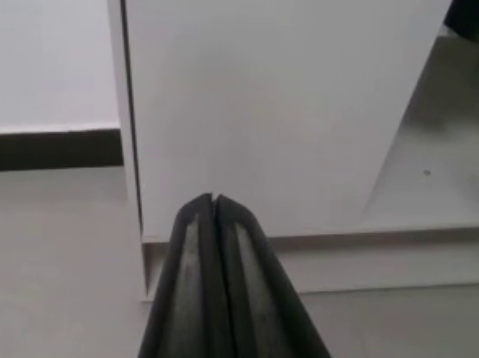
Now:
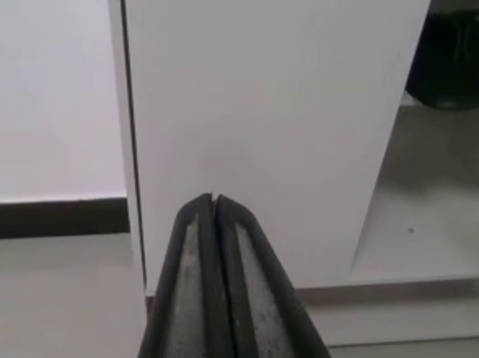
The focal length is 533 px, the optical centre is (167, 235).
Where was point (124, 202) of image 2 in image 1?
[117, 134]
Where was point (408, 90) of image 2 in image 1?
[446, 22]
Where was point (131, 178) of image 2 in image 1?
[127, 119]
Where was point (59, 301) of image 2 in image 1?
[51, 241]
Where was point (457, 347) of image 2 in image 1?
[463, 293]
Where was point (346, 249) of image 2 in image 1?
[359, 196]
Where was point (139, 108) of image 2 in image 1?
[136, 39]
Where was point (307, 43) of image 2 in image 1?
out of view
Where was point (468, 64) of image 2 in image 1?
out of view
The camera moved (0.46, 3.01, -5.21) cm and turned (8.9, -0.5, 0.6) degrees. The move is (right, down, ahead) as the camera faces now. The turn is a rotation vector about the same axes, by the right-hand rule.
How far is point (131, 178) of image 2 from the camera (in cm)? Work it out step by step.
In image 1: (127, 119)
Lens distortion: small
Corrected for the turn = (127, 119) rotated by (-8.9, 0.5, -0.6) degrees = (132, 204)
Parallax in y = 204 − 178 = 26 px
Pixels from centre = 204 − 235 = -31 px
Depth = (focal length × move down − pixels from centre × move ahead) ÷ parallax = (533 × 3.01 − (-31) × (-5.21)) ÷ 26 = (1604.33 − 161.51) ÷ 26 = 1442.82 ÷ 26 = 55.5 cm
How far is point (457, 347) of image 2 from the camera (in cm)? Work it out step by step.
In image 1: (463, 293)
Lens distortion: small
Corrected for the turn = (463, 293) rotated by (-8.9, 0.5, -0.6) degrees = (479, 376)
Parallax in y = 376 − 347 = 29 px
Pixels from centre = 376 − 235 = 141 px
Depth = (focal length × move down − pixels from centre × move ahead) ÷ parallax = (533 × 3.01 − 141 × (-5.21)) ÷ 29 = (1604.33 − (-734.61)) ÷ 29 = 2338.94 ÷ 29 = 80.7 cm
